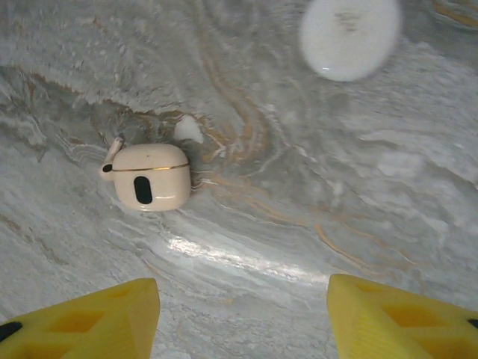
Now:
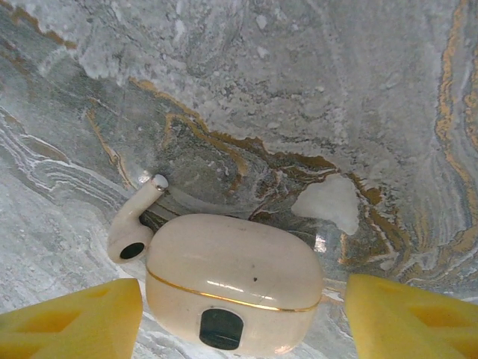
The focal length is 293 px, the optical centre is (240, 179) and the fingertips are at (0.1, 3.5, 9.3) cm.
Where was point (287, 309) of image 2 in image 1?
[164, 167]
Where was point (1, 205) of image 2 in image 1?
[59, 176]
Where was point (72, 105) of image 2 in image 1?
[84, 116]
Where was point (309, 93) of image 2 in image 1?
[164, 85]
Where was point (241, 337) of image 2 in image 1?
[151, 191]
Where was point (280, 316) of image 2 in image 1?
[162, 172]
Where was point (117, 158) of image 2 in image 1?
[103, 135]
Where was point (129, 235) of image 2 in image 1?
[107, 163]
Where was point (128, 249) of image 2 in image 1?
[106, 167]
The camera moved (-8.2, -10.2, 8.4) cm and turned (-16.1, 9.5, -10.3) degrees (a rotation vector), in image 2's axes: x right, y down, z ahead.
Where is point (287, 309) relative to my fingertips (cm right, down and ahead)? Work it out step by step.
Same point in image 1: (164, 167)
Lens distortion: small
Corrected for the turn = (164, 167) rotated by (16.1, -9.5, 10.3) degrees = (114, 58)
Disparity in y = 58 − 309 = -251 px
Pixels from centre = 58 − 179 = -121 px
Depth = (focal length × move down − pixels from centre × move ahead) / disparity = (293 × (-10.2) − (-121) × 8.4) / (-251) = (-2988.6 − (-1016.4)) / (-251) = -1972.2 / (-251) = 7.9 cm
Right of the camera = (x − centre x) × depth / focal length = (287 − 240) × 7.9 / 293 = 1.3 cm
Down from the camera = (y − centre y) × depth / focal length = (309 − 179) × 7.9 / 293 = 3.5 cm
From the fingertips = (right, down, depth) − fingertips = (1.3, 3.5, 7.9) − (0.1, 3.5, 9.3) = (1.2, 0.0, -1.4) cm
Between the fingers? yes
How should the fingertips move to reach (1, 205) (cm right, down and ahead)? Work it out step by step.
Same point in image 1: (59, 176)
Lens distortion: small
Corrected for the turn = (59, 176) rotated by (16.1, -9.5, 10.3) degrees = (-20, 40)
Disparity in y = 40 − 205 = -165 px
Pixels from centre = 40 − 179 = -139 px
Depth = (focal length × move down − pixels from centre × move ahead) / disparity = (293 × (-10.2) − (-139) × 8.4) / (-165) = (-2988.6 − (-1167.6)) / (-165) = -1821 / (-165) = 11.0 cm
Right of the camera = (x − centre x) × depth / focal length = (1 − 240) × 11.0 / 293 = -9.0 cm
Down from the camera = (y − centre y) × depth / focal length = (205 − 179) × 11.0 / 293 = 1.0 cm
From the fingertips = (right, down, depth) − fingertips = (-9.0, 1.0, 11.0) − (0.1, 3.5, 9.3) = (-9.1, -2.5, 1.7) cm
Between the fingers? no
